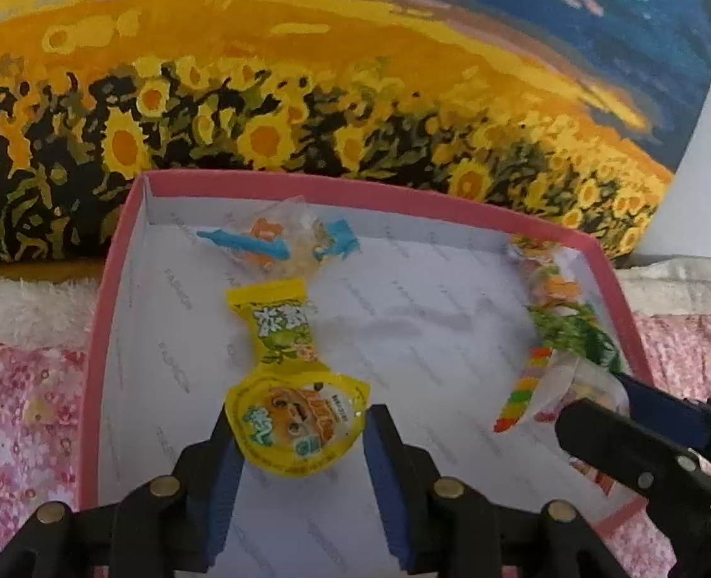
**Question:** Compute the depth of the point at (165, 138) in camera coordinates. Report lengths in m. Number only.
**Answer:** 0.141

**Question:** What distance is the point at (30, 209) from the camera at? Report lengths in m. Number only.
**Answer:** 0.135

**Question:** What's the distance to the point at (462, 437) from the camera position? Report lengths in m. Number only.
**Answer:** 0.157

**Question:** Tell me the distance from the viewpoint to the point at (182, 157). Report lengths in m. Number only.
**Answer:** 0.149

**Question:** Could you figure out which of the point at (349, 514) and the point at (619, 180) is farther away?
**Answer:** point at (619, 180)

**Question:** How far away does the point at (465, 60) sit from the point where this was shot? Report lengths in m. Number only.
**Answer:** 0.152

